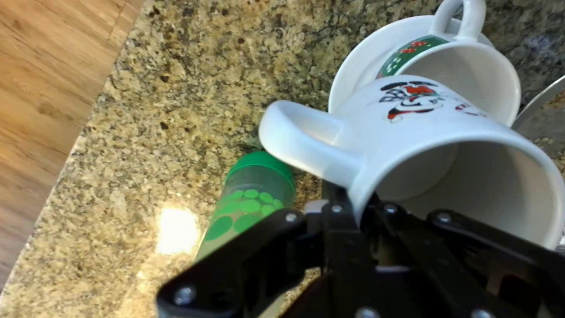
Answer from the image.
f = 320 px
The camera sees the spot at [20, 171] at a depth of 57.9 inches.
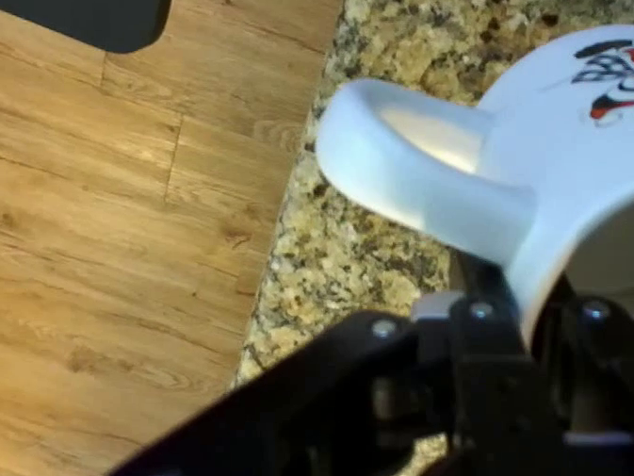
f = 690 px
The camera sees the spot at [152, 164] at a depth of 49.3 inches.
